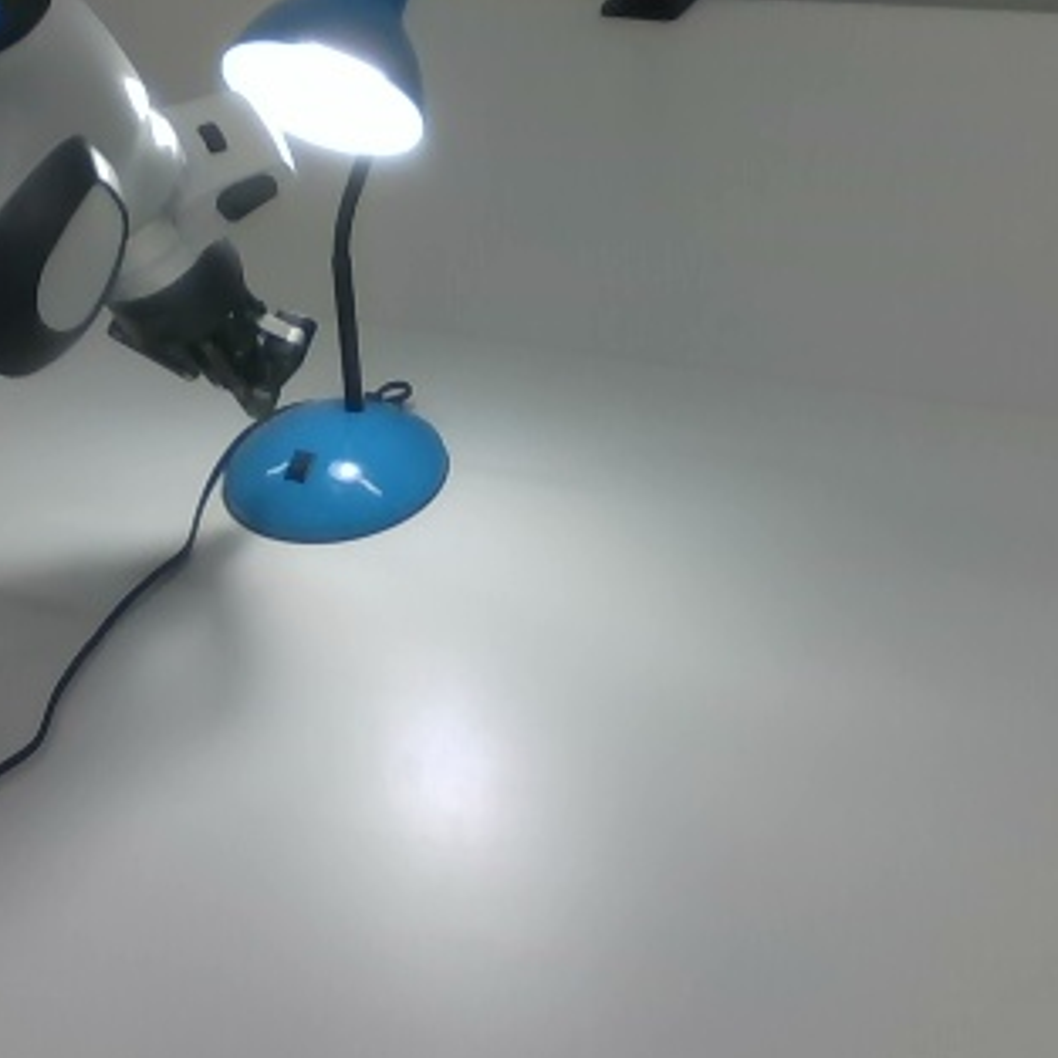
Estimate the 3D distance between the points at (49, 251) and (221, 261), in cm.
17.8
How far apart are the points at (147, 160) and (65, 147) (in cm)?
6.8
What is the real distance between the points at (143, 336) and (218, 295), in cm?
4.6
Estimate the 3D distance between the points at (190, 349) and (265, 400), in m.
0.068
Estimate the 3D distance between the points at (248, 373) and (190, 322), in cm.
9.0
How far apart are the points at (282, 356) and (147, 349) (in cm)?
9.6
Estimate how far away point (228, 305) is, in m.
1.079
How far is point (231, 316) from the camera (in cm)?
108.5
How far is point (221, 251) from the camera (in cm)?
106.6
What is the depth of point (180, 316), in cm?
106.2
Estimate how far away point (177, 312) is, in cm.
105.9
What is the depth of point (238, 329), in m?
1.096
